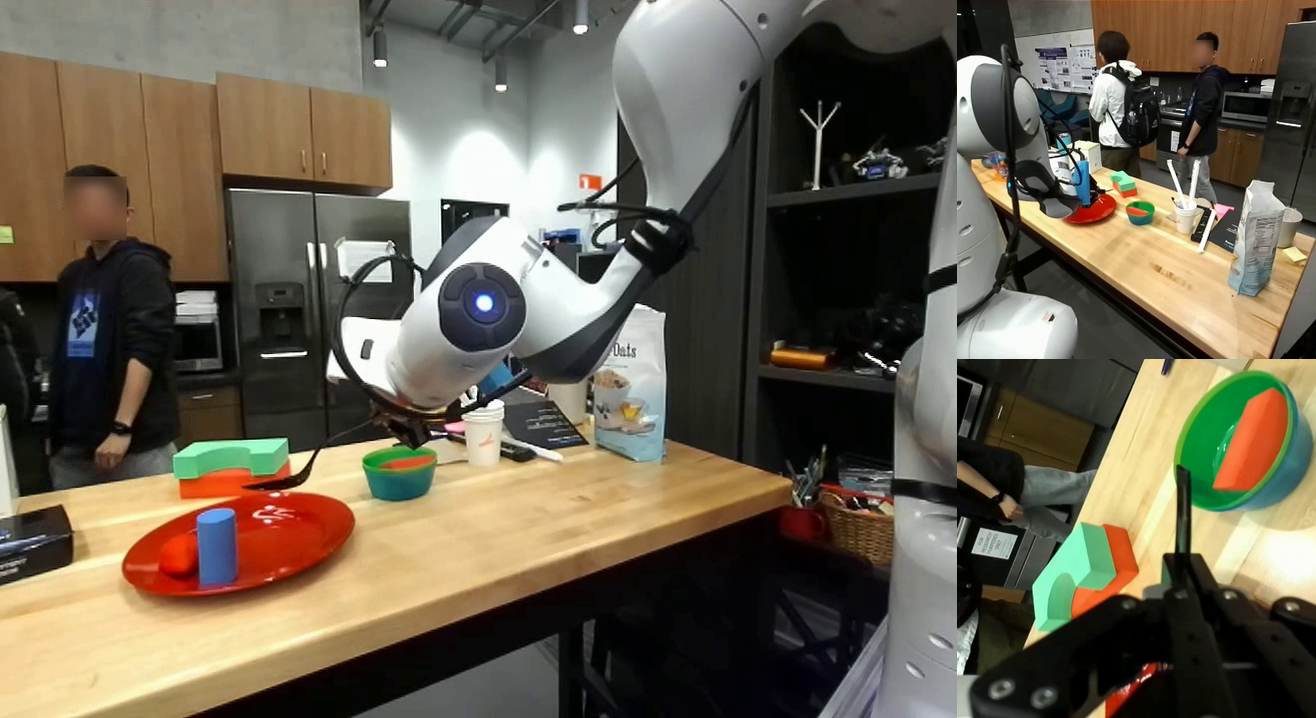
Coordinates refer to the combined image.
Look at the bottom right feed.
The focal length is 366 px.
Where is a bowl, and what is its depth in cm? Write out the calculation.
Location: (1205, 454)
Edge pixels: (1215, 385), (1269, 506)
Span in the image = sqrt((1269 - 1215)^2 + (506 - 385)^2) = 133 px
Actual span: about 12.2 cm
Distance = focal length * actual span / span in the image = 366 * 12.2 / 133 = 33.6 cm
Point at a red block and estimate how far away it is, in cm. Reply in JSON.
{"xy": [1122, 556], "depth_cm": 45.8}
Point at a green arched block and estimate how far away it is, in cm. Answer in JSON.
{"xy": [1099, 558], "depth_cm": 43.1}
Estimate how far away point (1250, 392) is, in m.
0.323
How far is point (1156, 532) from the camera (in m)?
0.450
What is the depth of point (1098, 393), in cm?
238.9
